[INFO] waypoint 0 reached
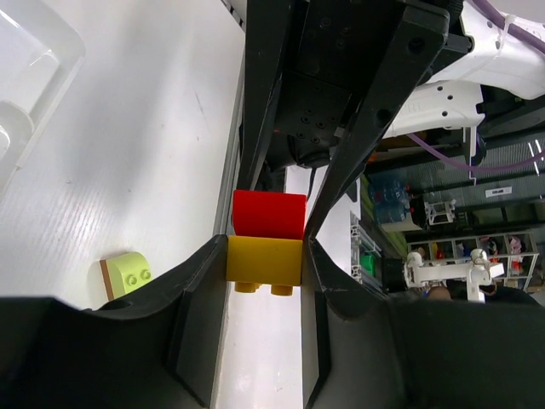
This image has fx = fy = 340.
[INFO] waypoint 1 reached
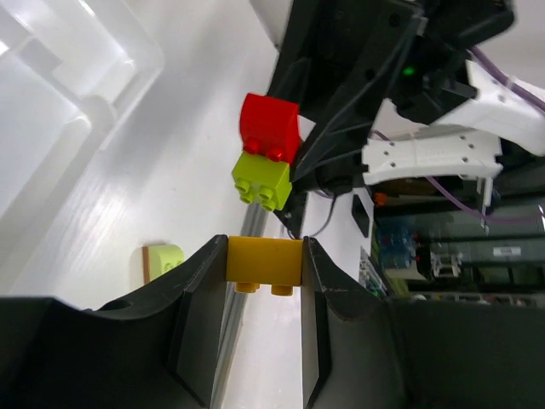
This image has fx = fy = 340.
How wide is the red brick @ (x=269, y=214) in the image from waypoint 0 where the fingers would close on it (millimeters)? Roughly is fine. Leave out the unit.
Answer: 20
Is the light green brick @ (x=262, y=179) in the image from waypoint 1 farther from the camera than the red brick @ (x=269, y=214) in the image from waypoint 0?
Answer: Yes.
